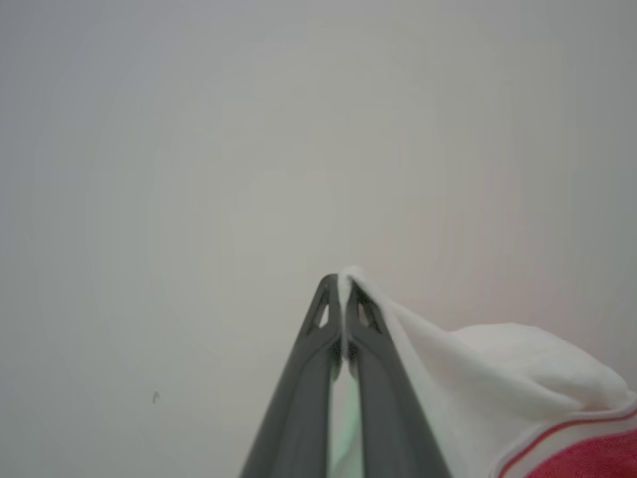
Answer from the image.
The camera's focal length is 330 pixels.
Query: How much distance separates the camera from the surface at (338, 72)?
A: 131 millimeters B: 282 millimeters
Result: B: 282 millimeters
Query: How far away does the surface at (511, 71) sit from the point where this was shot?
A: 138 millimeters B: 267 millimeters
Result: B: 267 millimeters
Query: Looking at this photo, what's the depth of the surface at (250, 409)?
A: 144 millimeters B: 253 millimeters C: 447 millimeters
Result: B: 253 millimeters
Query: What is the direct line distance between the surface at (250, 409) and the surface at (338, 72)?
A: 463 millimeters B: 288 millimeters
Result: B: 288 millimeters
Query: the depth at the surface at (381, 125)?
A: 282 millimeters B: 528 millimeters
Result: A: 282 millimeters
